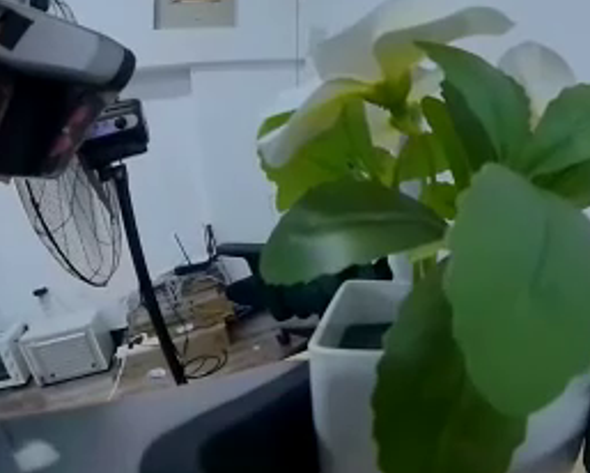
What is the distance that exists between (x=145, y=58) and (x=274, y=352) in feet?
5.203

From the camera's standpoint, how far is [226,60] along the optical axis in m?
1.876

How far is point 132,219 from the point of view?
1.018 metres

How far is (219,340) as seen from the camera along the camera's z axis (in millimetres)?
1829

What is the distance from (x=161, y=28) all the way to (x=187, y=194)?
876mm

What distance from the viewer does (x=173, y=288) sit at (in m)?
1.899

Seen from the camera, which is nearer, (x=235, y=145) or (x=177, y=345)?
(x=177, y=345)

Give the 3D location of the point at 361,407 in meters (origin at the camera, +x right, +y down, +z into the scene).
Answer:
(0.014, 0.043, 0.085)

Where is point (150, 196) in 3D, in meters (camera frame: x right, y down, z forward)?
(-0.792, -0.202, 2.013)

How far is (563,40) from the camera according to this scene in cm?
52.3

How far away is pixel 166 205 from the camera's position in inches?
80.06

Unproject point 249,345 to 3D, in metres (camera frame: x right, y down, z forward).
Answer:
(-0.240, 0.530, 1.805)

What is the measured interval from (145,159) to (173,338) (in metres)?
0.919

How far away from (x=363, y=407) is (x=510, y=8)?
0.958m

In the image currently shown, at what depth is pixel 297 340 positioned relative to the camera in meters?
1.739

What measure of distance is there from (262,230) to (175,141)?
0.680m

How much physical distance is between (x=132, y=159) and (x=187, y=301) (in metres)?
0.794

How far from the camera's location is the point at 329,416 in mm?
92

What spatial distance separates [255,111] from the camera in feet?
6.492
